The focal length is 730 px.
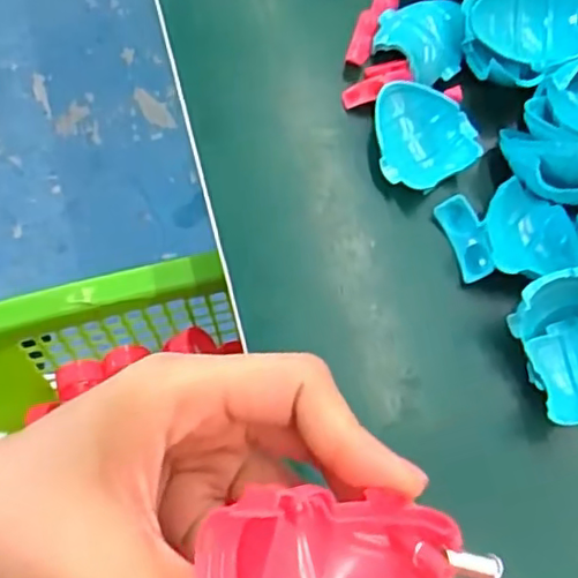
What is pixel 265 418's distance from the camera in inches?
7.42

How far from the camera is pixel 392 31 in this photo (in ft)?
1.000

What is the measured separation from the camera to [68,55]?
119.0 centimetres

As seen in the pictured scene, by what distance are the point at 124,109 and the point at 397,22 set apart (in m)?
0.928

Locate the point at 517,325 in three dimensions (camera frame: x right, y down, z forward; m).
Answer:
(0.081, 0.013, 0.259)

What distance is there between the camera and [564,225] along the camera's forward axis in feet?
0.929

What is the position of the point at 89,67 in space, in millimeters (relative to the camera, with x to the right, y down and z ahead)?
(-328, -363, 1191)

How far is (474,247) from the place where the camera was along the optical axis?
0.923 ft

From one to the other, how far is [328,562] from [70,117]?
42.25 inches

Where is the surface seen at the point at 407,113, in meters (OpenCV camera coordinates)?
(0.048, -0.071, 0.294)

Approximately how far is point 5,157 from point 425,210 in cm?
96.3

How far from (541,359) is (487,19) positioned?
0.450 feet

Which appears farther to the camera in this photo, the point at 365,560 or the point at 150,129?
the point at 150,129

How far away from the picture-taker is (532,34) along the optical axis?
293 millimetres

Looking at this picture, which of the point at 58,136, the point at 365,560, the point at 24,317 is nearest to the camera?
the point at 365,560

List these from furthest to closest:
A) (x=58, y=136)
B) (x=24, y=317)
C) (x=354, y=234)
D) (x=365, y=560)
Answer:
(x=58, y=136) > (x=24, y=317) > (x=354, y=234) > (x=365, y=560)

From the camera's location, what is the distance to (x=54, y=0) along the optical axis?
47.98 inches

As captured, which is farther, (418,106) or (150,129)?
(150,129)

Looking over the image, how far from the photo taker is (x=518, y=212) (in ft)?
0.932

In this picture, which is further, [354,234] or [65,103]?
[65,103]

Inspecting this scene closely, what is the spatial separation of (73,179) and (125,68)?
8.18 inches

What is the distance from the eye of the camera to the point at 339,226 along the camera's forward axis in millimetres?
285
